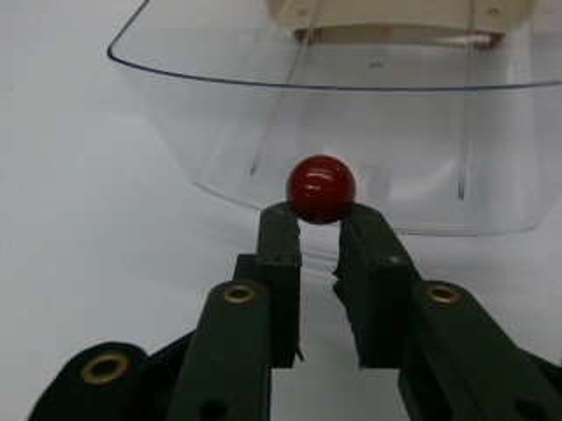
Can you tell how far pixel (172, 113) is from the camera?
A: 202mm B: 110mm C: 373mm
A
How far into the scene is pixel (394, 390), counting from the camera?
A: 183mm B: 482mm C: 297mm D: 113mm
D
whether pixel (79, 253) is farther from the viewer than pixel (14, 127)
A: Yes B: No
B
